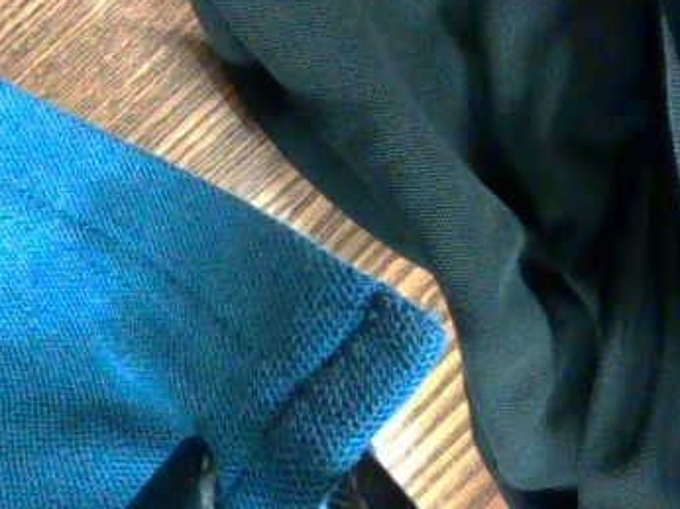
Query: When the dark grey-green garment @ (547,63) is dragged toward the photo's centre, which side of it trails, left or right? Return JSON.
Result: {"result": "right"}
Query: Suppose the picture is shown in a mirror. Does the dark grey-green garment @ (547,63) then appear on the left? Return JSON.
Result: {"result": "yes"}
